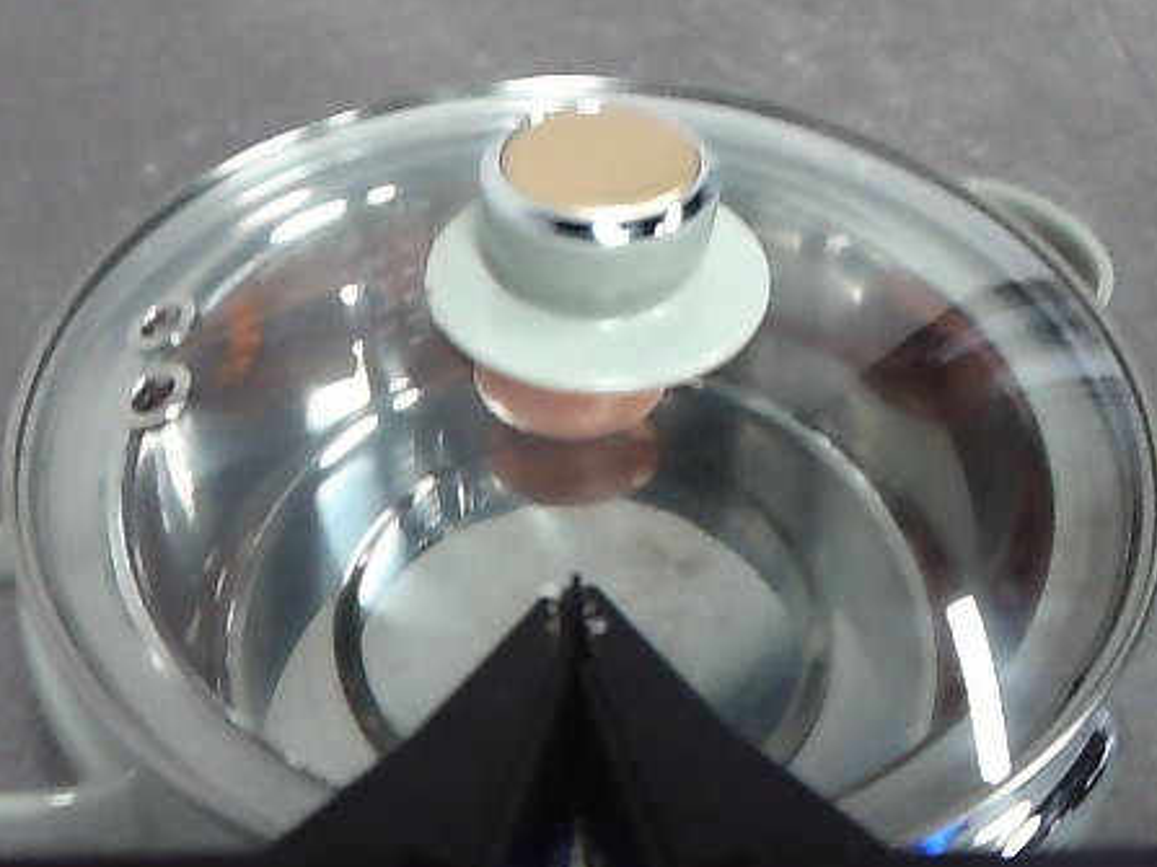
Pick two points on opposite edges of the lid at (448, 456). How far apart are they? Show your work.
Real size: about 23.7 cm
Edge pixels: (11, 453), (1155, 462)
Size in pixels = sqrt((1155 - 11)^2 + (462 - 453)^2) = 1144 px
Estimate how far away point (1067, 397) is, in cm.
26.8
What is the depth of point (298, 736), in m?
0.27
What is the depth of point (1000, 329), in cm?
28.9
